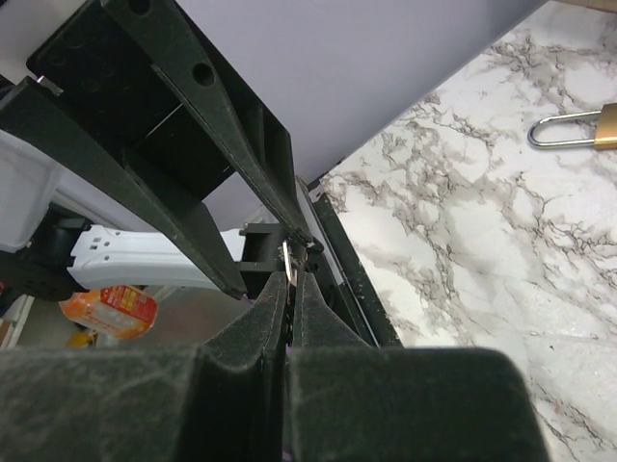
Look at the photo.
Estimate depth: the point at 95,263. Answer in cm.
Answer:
41.4 centimetres
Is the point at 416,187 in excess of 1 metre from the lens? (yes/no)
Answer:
No
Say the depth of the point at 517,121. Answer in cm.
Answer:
48.2 centimetres
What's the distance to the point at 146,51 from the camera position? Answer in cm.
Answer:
14.5 centimetres
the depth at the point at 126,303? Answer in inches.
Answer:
27.3 inches
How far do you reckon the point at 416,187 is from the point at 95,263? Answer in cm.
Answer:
41.1 centimetres
